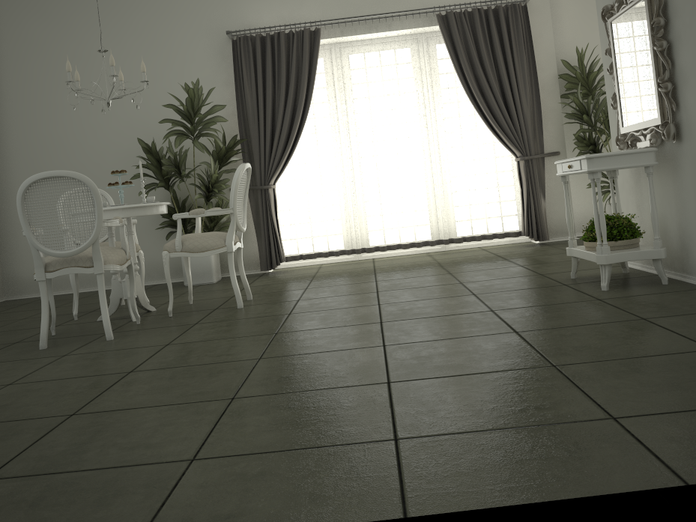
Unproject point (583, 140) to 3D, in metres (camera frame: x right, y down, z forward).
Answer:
(2.50, -1.28, 6.93)

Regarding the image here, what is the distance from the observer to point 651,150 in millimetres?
3806

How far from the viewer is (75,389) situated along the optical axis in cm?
295

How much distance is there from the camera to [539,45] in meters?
7.07

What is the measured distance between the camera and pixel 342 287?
213 inches

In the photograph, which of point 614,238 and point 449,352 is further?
point 614,238

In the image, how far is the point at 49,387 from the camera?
120 inches

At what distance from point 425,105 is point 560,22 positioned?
1879 millimetres

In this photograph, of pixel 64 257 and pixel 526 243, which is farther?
pixel 526 243

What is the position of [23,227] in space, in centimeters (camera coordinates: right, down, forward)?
(-195, -20, 396)

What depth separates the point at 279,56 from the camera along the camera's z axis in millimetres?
6963

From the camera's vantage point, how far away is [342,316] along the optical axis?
4045mm

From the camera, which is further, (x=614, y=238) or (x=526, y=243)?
(x=526, y=243)

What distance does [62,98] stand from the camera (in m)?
7.27

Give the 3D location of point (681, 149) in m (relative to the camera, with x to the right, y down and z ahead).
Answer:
(1.92, -0.64, 3.78)

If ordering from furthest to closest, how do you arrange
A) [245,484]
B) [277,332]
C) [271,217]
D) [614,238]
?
[271,217], [614,238], [277,332], [245,484]

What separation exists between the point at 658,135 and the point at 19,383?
12.4 feet

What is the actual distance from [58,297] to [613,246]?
5.64 m

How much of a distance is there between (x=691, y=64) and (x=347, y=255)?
4.60 m

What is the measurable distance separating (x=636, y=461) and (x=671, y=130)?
272 centimetres

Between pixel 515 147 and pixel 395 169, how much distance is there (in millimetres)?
1278

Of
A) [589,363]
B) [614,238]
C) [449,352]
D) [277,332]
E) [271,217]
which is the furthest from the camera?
[271,217]

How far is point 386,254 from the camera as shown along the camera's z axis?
7577 millimetres
